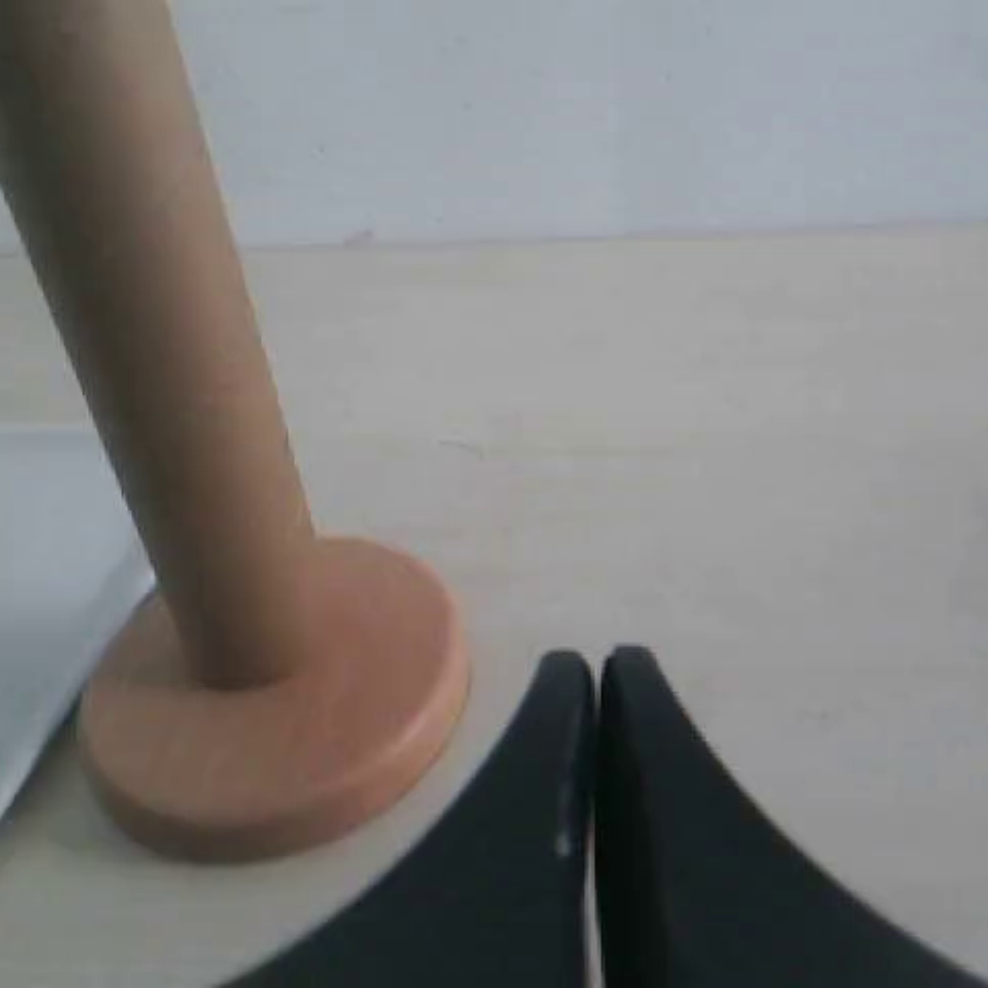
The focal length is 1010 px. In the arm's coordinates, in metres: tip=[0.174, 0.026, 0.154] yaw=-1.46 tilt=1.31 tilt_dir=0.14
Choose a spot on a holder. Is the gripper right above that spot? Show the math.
Holder: pixel (278, 721)
Where the gripper would land: below the picture
Gap right in the picture ≈ -0.113 m
Gap up in the picture ≈ 0.132 m
Picture right, in the arm's axes = (cos(yaw), sin(yaw)) = (cos(-1.46), sin(-1.46)) = (0.111, -0.994)
Picture up, in the arm's axes = (-sin(yaw), cos(yaw)) = (0.994, 0.111)
Move = gap right × picture right + gap up × picture up = -0.113 × (0.111, -0.994) + 0.132 × (0.994, 0.111) = (0.119, 0.127) m
Target = tip + move = (0.174, 0.026) + (0.119, 0.127) = (0.293, 0.153) m
Length of the move = √(0.119² + 0.127²) = 0.174 m
Lined up (within 0.02 m)? 0.174 ≥ 0.02, so no
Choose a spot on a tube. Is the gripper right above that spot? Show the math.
Tube: pixel (147, 328)
Where the gripper would land: below the picture
Gap right in the picture ≈ -0.117 m
Gap up in the picture ≈ 0.150 m
Picture right, in the arm's axes = (cos(yaw), sin(yaw)) = (cos(-1.46), sin(-1.46)) = (0.111, -0.994)
Picture up, in the arm's axes = (-sin(yaw), cos(yaw)) = (0.994, 0.111)
Move = gap right × picture right + gap up × picture up = -0.117 × (0.111, -0.994) + 0.150 × (0.994, 0.111) = (0.136, 0.133) m
Target = tip + move = (0.174, 0.026) + (0.136, 0.133) = (0.310, 0.159) m
Length of the move = √(0.136² + 0.133²) = 0.190 m
Lined up (within 0.02 m)? 0.190 ≥ 0.02, so no
